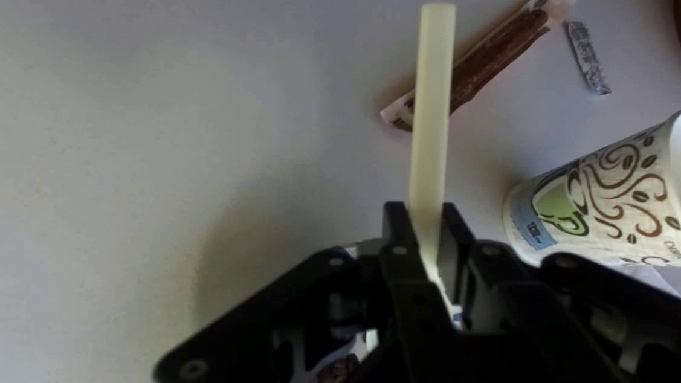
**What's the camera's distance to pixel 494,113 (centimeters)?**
33.4 cm

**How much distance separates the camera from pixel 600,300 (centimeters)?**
10.8 cm

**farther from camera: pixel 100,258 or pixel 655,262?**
Pixel 655,262

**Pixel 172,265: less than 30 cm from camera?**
Yes

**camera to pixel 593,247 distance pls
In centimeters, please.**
25.7 cm

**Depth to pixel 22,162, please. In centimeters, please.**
17.9 cm

